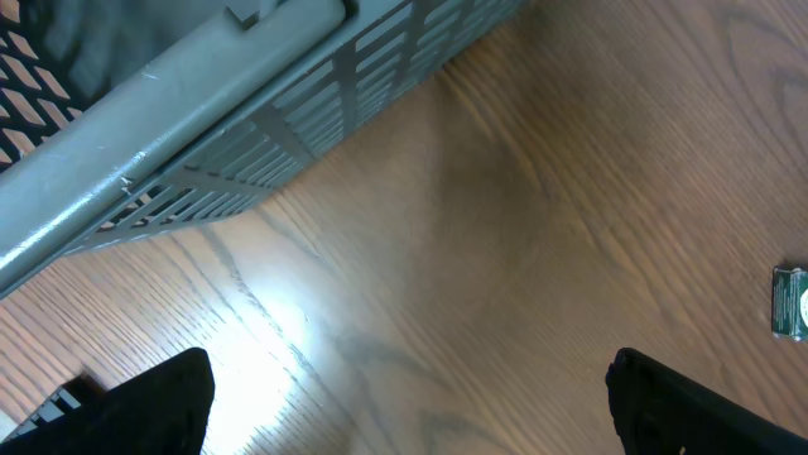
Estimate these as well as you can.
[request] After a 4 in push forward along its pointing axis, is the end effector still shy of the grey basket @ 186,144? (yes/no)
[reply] No
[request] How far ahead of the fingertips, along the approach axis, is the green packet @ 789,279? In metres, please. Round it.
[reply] 0.24 m
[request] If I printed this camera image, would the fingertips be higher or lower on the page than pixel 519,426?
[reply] Higher
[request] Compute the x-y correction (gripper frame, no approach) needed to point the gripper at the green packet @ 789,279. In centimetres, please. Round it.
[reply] Right 35 cm and down 13 cm
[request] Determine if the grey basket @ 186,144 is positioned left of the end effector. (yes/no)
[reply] Yes
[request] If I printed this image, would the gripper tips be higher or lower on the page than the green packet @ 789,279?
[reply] Lower
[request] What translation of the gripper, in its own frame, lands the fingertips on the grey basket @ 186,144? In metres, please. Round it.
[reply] Left 0.06 m, up 0.04 m and forward 0.05 m
